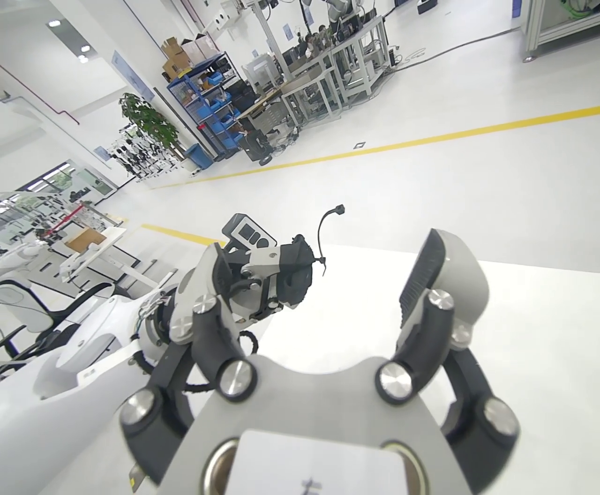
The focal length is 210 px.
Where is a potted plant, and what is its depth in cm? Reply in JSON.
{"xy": [136, 108], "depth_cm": 416.0}
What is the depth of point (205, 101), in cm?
413.6
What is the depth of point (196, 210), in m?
3.424
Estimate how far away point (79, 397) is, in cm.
15.2
